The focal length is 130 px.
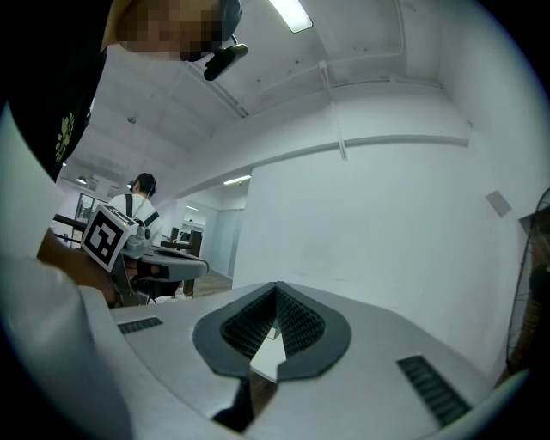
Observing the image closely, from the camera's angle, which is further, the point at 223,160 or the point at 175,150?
the point at 175,150

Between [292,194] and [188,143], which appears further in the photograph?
[188,143]

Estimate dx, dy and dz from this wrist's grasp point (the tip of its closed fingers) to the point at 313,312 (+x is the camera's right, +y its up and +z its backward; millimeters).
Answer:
(30, -6, 37)

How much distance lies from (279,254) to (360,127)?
4.413ft

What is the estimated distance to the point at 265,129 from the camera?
1616 mm

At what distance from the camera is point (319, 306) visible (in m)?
0.074

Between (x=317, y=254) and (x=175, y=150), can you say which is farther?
(x=175, y=150)

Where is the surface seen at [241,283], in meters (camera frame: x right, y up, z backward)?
(-0.338, -0.648, -1.190)

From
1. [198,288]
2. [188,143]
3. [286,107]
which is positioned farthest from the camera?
[188,143]

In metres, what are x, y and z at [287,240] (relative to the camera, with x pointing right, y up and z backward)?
(0.096, -0.183, -1.063)

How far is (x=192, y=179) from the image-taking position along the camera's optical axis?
2566 mm

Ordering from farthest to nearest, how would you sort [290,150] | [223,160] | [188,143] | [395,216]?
[188,143] > [223,160] > [290,150] > [395,216]

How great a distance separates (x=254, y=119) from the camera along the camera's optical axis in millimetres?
1865

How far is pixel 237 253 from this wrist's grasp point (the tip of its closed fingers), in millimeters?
1314

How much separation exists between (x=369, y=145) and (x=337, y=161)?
1.090 feet

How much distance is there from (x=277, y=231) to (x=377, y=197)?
2.766 feet

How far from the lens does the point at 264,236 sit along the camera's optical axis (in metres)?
1.194

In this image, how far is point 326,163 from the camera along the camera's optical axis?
105.5 cm

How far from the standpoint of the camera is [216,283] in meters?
3.150

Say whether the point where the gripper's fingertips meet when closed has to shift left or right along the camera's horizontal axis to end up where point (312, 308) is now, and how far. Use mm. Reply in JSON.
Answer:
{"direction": "right", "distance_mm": 30}

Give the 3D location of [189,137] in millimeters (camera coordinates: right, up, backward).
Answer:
(-2397, 2255, -2858)

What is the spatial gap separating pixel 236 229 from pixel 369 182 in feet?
12.937

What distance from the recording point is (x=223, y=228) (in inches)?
179.78

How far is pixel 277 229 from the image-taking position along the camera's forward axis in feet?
3.753

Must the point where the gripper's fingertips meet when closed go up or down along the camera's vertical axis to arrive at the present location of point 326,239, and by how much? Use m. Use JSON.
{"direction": "down", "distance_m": 0.101}

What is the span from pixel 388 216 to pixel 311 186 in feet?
2.073

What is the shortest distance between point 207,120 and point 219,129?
353mm
